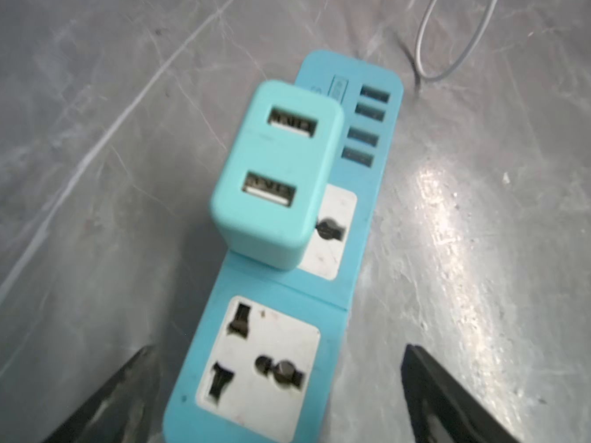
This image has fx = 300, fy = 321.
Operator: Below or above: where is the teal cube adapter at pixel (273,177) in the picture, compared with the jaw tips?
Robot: Above
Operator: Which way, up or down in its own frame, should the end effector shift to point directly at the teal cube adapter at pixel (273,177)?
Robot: Up
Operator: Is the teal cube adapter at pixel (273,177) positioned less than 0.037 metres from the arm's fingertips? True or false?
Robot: False
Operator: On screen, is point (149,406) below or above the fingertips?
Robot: Below
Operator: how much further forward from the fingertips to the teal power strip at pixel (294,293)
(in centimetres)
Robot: Approx. 1.0 centimetres
